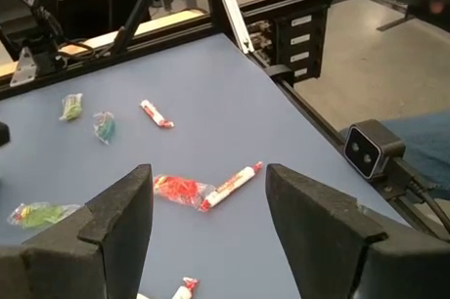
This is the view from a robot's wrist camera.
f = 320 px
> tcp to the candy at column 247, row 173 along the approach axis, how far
216 mm
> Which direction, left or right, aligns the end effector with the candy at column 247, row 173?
right
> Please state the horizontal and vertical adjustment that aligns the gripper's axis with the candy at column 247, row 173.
65 mm right, 109 mm down
